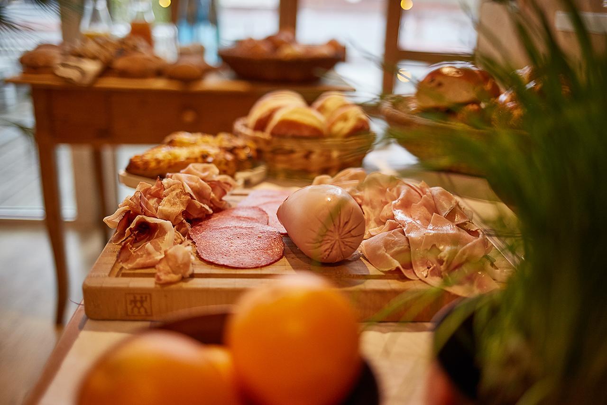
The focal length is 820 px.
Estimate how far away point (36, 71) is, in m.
1.552
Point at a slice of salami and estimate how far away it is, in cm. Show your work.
Pixel: (240, 246)
Opposite edges: (196, 244), (283, 246)
Size in pixels = √((283 − 196)² + (246 − 244)²) = 87 px
True size ≈ 9.4 cm
Depth = focal length × true size ÷ size in pixels = 820 × 9.4 ÷ 87 = 88.6 cm
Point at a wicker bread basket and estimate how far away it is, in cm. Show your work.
Pixel: (307, 152)
Opposite edges: (234, 132), (363, 157)
Size in pixels = √((363 − 234)² + (157 − 132)²) = 131 px
True size ≈ 18.7 cm
Depth = focal length × true size ÷ size in pixels = 820 × 18.7 ÷ 131 = 117.1 cm
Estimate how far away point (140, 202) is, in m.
0.901
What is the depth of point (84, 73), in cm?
151.2
